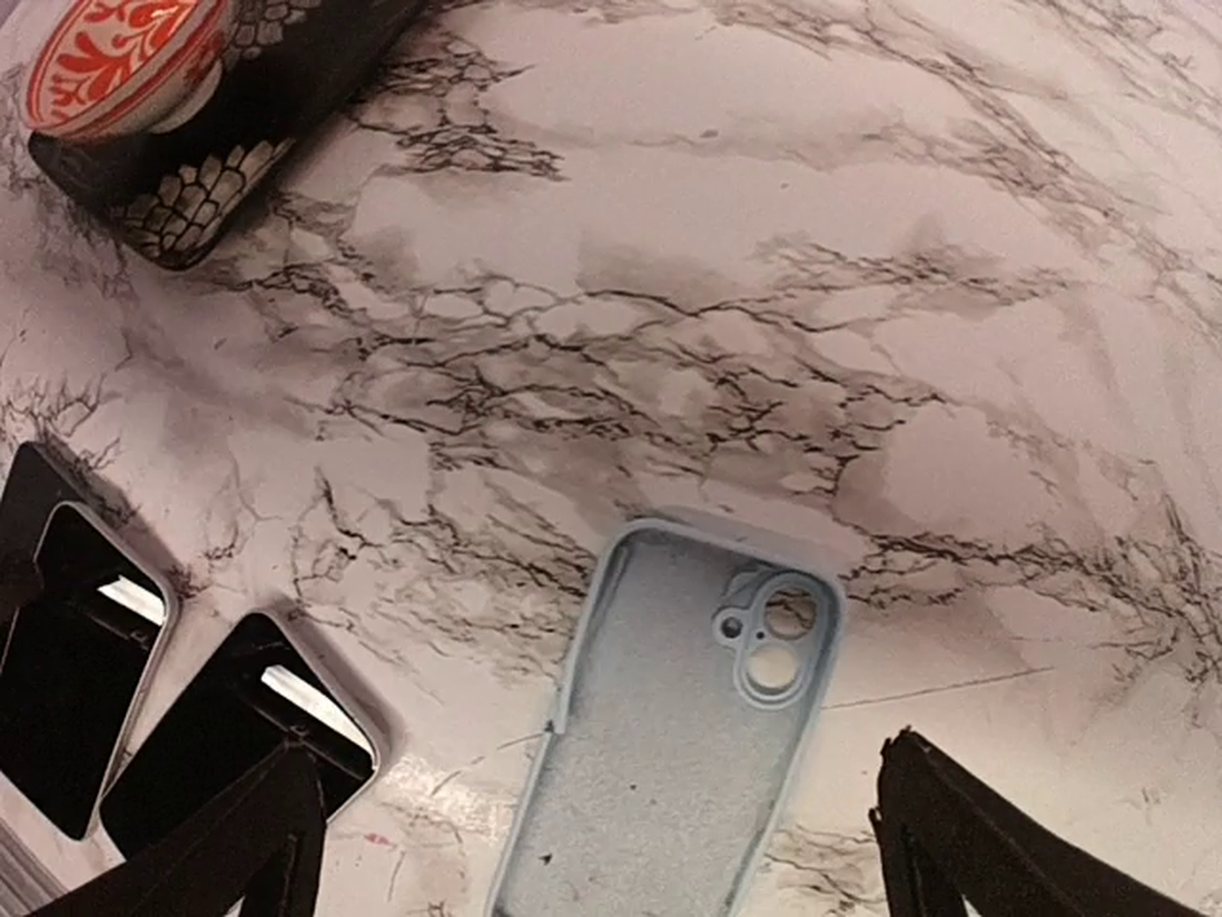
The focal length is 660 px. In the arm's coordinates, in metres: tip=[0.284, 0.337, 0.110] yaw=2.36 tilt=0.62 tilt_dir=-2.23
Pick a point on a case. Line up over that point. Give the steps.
Case: pixel (673, 744)
Spot straight below the gripper: (628, 675)
Gap right in the picture ≈ 0.013 m
Gap up in the picture ≈ -0.022 m
Picture right, in the arm's axes = (cos(yaw), sin(yaw)) = (cos(2.36), sin(2.36)) = (-0.710, 0.704)
Picture up, in the arm's axes = (-sin(yaw), cos(yaw)) = (-0.704, -0.710)
Move = gap right × picture right + gap up × picture up = 0.013 × (-0.710, 0.704) + (-0.022) × (-0.704, -0.710) = (0.006, 0.025) m
Goal = tip + move = (0.284, 0.337) + (0.006, 0.025) = (0.290, 0.362) m
Length of the move = √(0.006² + 0.025²) = 0.026 m
Already lined up (within 0.02 m)? 0.026 ≥ 0.02, so no
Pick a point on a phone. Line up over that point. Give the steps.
Phone: pixel (256, 698)
Spot straight below the gripper: (628, 675)
Gap right in the picture ≈ -0.125 m
Gap up in the picture ≈ -0.014 m
Picture right, in the arm's axes = (cos(yaw), sin(yaw)) = (cos(2.36), sin(2.36)) = (-0.710, 0.704)
Picture up, in the arm's axes = (-sin(yaw), cos(yaw)) = (-0.704, -0.710)
Move = gap right × picture right + gap up × picture up = -0.125 × (-0.710, 0.704) + (-0.014) × (-0.704, -0.710) = (0.099, -0.078) m
Goal = tip + move = (0.284, 0.337) + (0.099, -0.078) = (0.383, 0.259) m
Length of the move = √(0.099² + (-0.078)²) = 0.126 m
Already lined up (within 0.02 m)? 0.126 ≥ 0.02, so no
